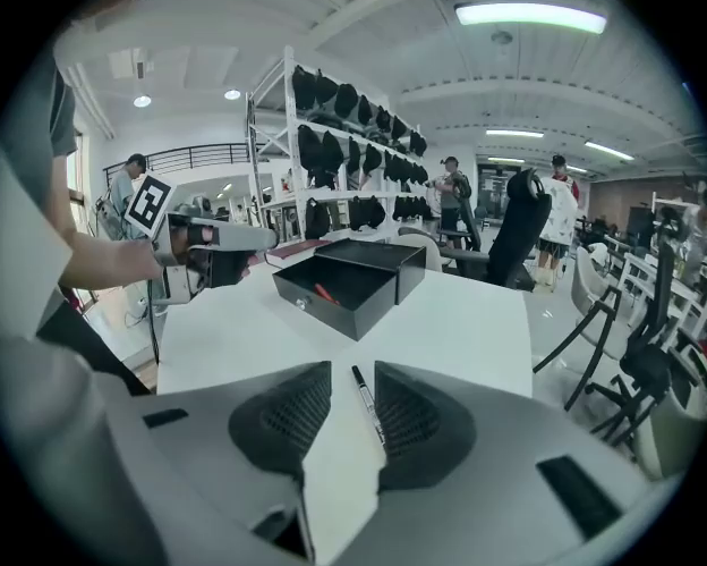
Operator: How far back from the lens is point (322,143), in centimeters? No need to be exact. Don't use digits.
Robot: Seventy-eight centimetres.
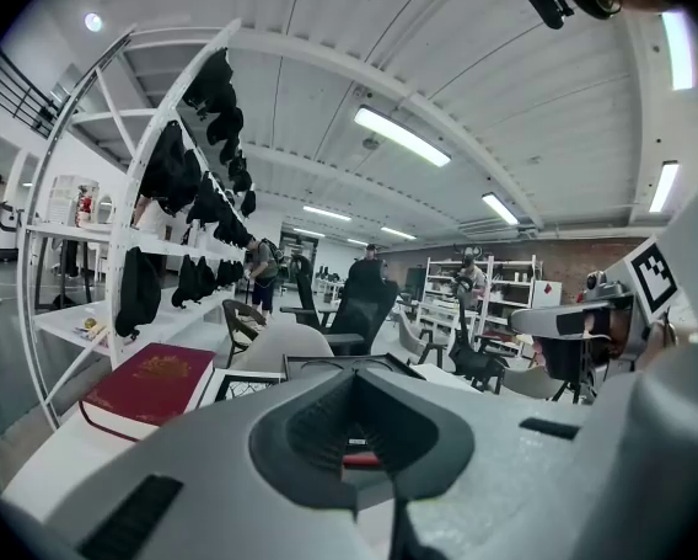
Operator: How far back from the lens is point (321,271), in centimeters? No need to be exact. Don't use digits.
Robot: Four hundred seventy-seven centimetres.
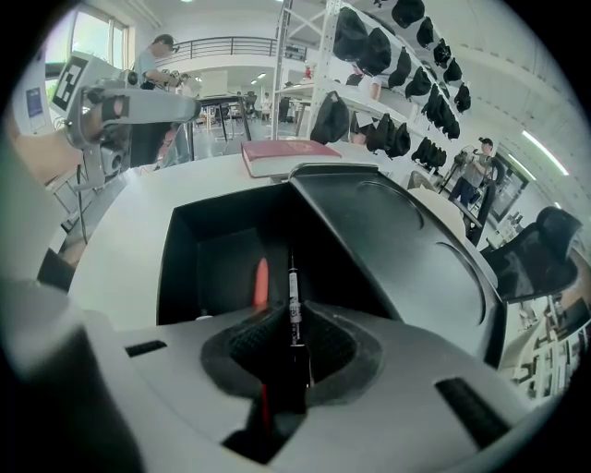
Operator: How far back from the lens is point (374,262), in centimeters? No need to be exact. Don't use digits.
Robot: Eight centimetres.
